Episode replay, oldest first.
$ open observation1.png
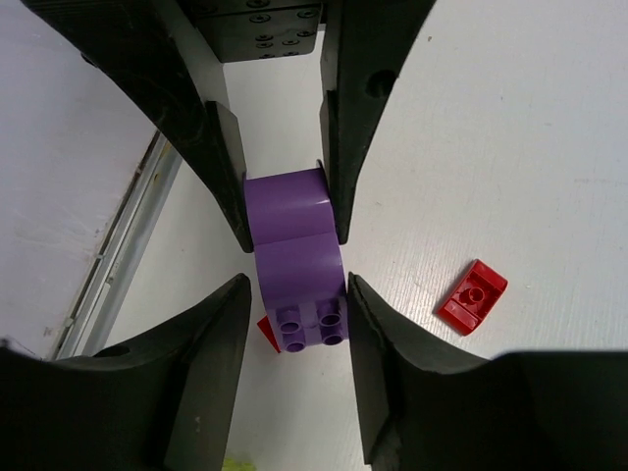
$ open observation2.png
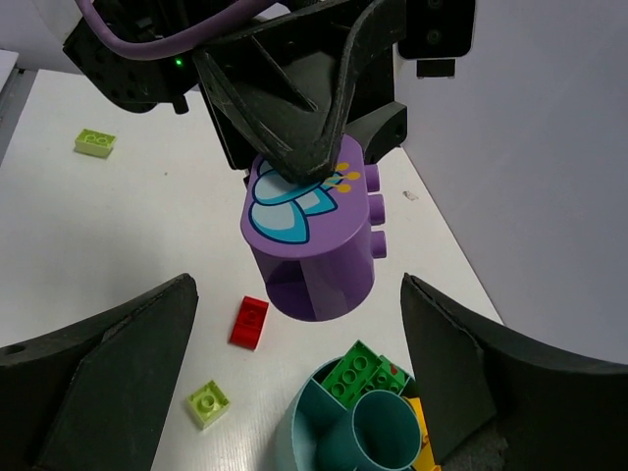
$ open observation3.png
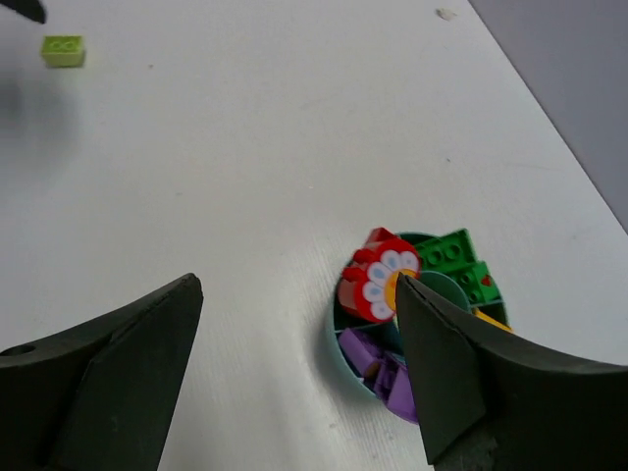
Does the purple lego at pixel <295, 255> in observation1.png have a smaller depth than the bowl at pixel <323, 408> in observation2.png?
yes

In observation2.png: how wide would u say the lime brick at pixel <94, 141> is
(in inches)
2.0

